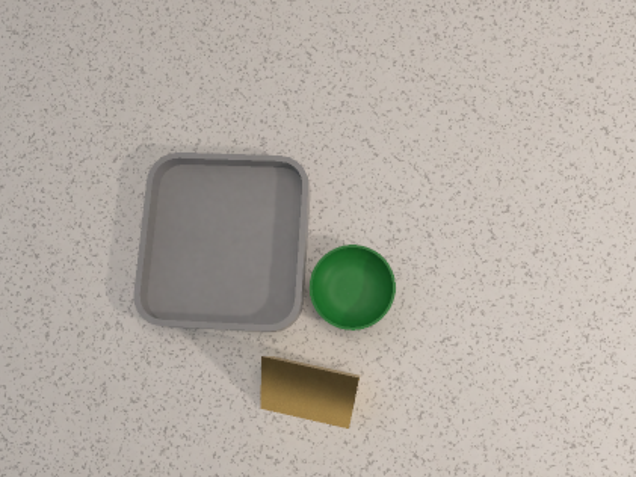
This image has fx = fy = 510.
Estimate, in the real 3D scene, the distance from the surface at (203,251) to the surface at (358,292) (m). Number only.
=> 0.178
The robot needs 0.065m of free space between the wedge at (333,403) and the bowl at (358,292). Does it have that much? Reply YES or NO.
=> NO
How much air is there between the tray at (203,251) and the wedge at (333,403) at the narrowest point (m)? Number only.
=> 0.025
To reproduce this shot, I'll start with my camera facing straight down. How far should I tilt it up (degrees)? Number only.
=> 14
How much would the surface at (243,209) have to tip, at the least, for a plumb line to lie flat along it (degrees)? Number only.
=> 90
